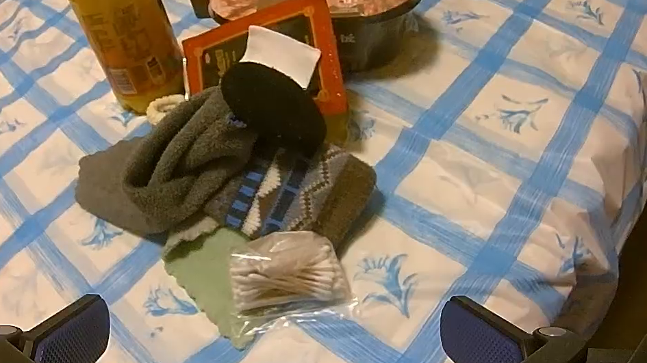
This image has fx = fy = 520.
Of two statements, 'the grey fleece cloth near (x=148, y=184) is left of the centre' and 'the grey fleece cloth near (x=148, y=184) is right of the centre', which is false, the second or the first? the second
Moving the grey fleece cloth near (x=148, y=184) the greatest distance sideways to touch a side border, which border, left or right, would it touch? right
